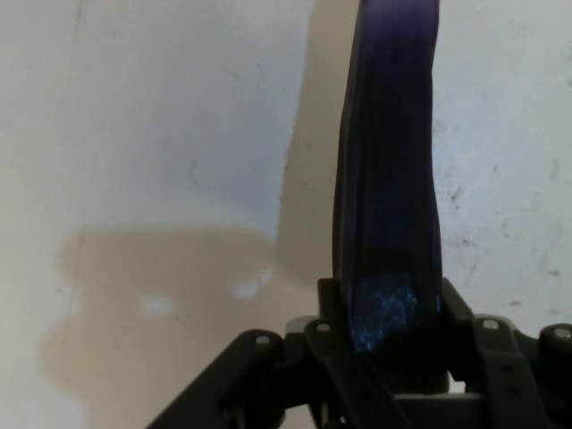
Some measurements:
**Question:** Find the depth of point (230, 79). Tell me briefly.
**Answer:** Roughly 261 mm from the viewpoint.

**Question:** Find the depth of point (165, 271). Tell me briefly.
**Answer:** Roughly 262 mm from the viewpoint.

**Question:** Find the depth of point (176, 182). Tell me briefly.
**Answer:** Roughly 261 mm from the viewpoint.

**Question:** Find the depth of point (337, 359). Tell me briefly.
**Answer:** Roughly 114 mm from the viewpoint.

